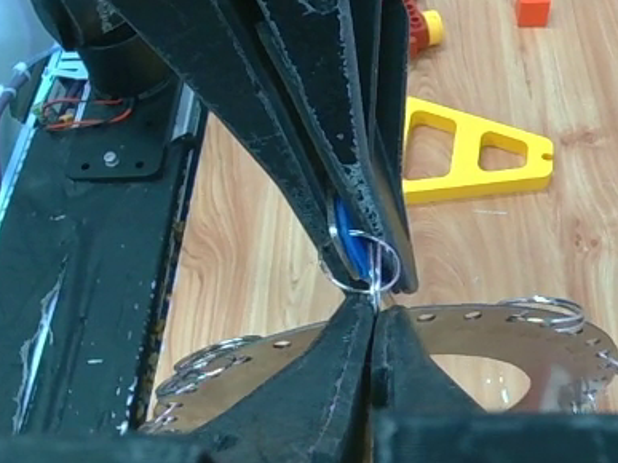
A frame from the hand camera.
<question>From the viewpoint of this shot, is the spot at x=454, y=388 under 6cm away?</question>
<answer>no</answer>
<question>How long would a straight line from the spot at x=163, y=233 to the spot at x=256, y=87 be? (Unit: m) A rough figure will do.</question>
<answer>About 0.36m, straight-line.</answer>
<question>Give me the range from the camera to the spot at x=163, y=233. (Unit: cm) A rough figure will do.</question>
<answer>I'd say 49cm.</answer>
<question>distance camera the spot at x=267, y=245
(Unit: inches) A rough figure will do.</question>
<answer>19in from the camera.</answer>
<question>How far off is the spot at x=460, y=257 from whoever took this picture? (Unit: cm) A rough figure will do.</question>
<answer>45cm from the camera.</answer>
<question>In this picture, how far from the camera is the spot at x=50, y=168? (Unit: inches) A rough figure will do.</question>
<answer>Roughly 21in.</answer>
